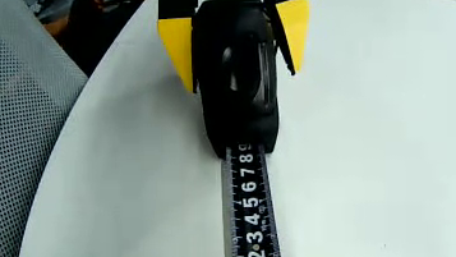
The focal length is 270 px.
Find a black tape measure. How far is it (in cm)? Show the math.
Pixel: (256, 244)
Edge pixels: (230, 225), (273, 221)
Size in pixels = √((273 - 230)² + (225 - 221)²) = 43 px
Actual size ≈ 2.2 cm
Depth = focal length × actual size / size in pixels = 270 × 2.2 / 43 = 13.8 cm
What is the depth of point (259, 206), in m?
0.142
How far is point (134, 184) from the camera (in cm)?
16.6
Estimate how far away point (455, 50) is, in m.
0.274
